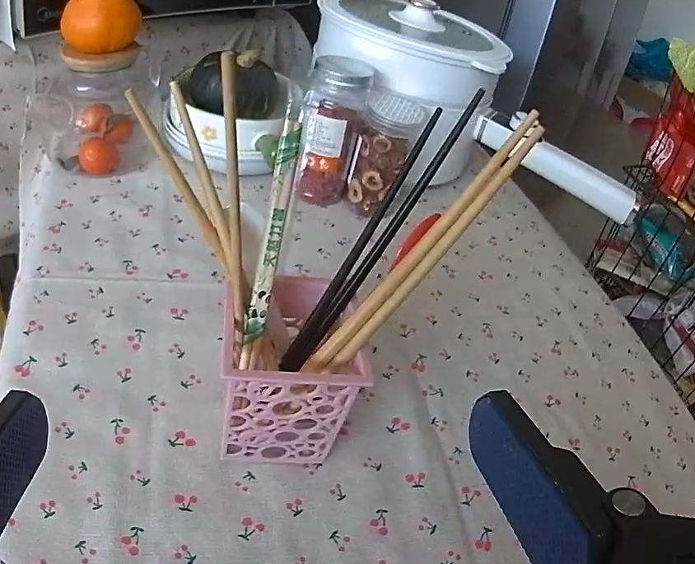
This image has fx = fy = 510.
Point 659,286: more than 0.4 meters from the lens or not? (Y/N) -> Y
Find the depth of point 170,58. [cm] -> It's roughly 64.2 centimeters from the lens.
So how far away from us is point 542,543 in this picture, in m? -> Its depth is about 0.081 meters.
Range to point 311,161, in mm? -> I'd say 499 millimeters.
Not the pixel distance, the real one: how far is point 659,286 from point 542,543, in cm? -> I'd say 65.9 centimeters.
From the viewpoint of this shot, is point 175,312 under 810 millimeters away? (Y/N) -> Y
